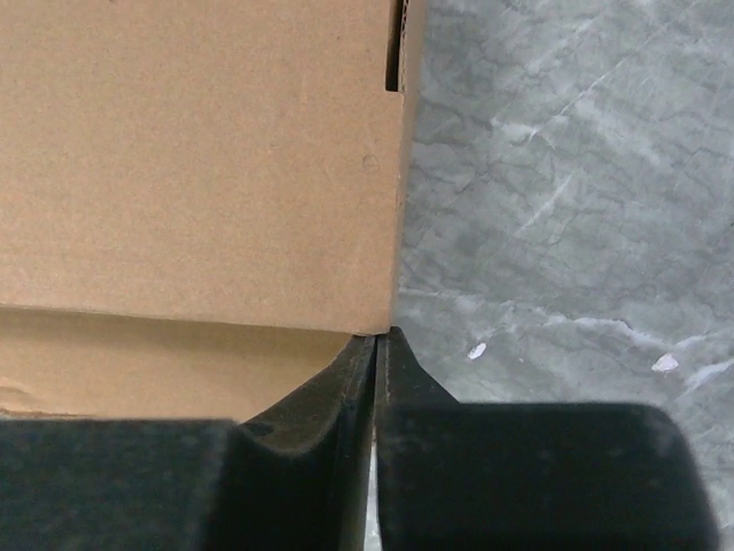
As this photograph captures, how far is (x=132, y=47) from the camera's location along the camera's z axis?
0.119 metres

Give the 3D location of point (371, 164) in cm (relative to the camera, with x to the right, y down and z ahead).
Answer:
(0.1, -2.7, 11.9)

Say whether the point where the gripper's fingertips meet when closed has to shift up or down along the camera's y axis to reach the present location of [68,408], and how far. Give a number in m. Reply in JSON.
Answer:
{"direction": "down", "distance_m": 0.030}

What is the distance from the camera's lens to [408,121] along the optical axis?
0.406 feet

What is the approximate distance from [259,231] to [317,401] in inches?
2.12

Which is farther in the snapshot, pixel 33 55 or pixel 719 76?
pixel 719 76

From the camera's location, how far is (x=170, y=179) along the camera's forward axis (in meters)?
0.125

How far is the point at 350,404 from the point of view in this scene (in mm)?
85

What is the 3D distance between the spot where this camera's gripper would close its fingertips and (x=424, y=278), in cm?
4.7

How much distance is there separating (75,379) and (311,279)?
11.6cm

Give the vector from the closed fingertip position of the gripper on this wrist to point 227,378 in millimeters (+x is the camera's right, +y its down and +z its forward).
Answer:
(-57, 21, 46)

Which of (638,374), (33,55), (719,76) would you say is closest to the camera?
(33,55)

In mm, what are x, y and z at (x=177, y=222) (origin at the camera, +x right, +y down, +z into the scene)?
(-47, -13, 127)

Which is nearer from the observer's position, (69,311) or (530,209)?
(69,311)

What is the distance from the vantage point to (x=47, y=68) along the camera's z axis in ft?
0.400

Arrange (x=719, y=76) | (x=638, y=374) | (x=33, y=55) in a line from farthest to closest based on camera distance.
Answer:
(x=638, y=374) > (x=719, y=76) > (x=33, y=55)

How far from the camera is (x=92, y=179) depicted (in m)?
0.127

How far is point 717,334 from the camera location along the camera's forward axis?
0.185 metres

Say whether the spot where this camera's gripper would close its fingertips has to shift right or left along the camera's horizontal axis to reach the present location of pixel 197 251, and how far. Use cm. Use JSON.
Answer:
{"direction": "left", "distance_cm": 4.6}

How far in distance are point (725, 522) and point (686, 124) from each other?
0.551 ft

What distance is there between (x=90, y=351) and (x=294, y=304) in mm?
104

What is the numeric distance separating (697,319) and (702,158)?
61 mm

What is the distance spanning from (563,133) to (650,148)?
0.032 m

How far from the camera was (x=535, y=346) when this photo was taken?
0.192 metres

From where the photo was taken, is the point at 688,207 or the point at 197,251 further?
the point at 688,207

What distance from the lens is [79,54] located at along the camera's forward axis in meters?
0.120

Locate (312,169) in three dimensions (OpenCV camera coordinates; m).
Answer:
(-0.013, -0.026, 0.121)
